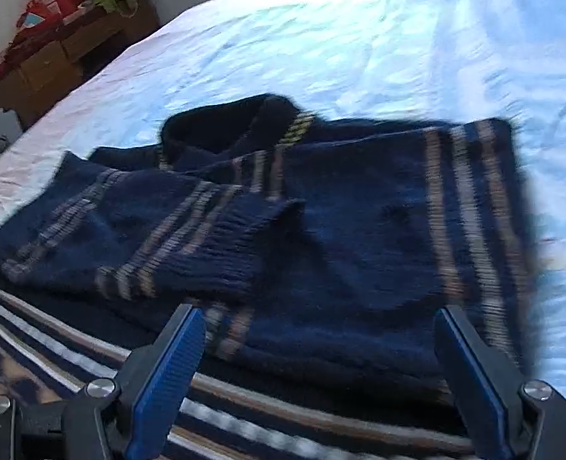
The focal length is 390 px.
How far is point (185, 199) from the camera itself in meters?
0.279

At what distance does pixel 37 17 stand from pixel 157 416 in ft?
8.265

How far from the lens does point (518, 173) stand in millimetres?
194

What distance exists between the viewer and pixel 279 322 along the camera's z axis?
0.600 ft

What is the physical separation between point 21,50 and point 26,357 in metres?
1.850

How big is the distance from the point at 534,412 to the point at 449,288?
0.104 m

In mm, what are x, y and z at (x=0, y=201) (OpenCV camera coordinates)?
(-455, -38, 498)

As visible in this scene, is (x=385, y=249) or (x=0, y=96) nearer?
(x=385, y=249)

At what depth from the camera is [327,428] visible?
143 mm

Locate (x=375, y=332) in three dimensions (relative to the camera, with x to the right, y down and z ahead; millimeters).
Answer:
(40, 45, 162)

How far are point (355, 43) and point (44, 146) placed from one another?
55.3cm

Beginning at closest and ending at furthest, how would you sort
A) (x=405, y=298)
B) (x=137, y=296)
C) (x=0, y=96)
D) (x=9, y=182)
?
(x=405, y=298) → (x=137, y=296) → (x=9, y=182) → (x=0, y=96)

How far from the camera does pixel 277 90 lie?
0.408 meters

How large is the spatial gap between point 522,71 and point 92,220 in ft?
1.370

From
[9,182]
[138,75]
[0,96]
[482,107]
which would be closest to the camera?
[482,107]

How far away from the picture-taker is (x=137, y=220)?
0.282 meters

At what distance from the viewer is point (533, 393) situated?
2.54 inches

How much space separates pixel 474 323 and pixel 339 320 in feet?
0.200

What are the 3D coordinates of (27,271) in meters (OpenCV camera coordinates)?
(-0.229, 0.040, 0.290)

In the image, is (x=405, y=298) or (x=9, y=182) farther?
(x=9, y=182)

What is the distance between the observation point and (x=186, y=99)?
48.8 cm

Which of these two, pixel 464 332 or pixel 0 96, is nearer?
pixel 464 332

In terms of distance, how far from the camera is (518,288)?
0.493 feet
